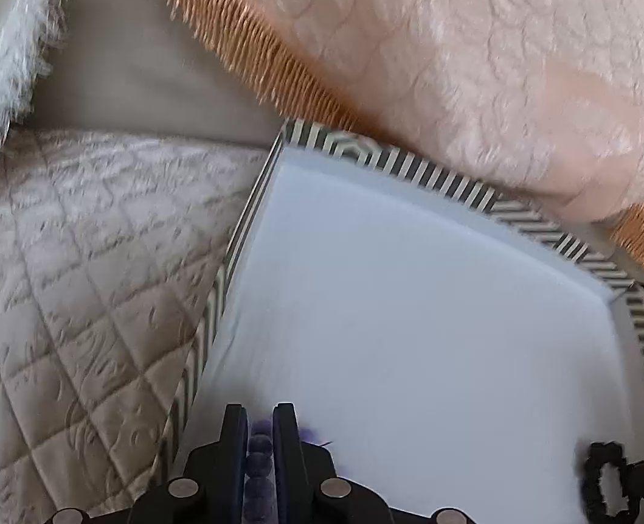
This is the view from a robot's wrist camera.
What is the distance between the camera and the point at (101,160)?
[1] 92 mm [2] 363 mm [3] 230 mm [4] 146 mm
[3] 230 mm
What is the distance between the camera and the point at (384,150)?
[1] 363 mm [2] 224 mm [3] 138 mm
[2] 224 mm
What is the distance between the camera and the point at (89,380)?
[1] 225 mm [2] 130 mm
[2] 130 mm
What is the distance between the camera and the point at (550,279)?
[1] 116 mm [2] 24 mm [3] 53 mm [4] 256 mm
[4] 256 mm
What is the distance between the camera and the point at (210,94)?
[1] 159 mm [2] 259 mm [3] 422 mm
[2] 259 mm
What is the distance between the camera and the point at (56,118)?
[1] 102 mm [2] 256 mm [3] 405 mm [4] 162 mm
[2] 256 mm
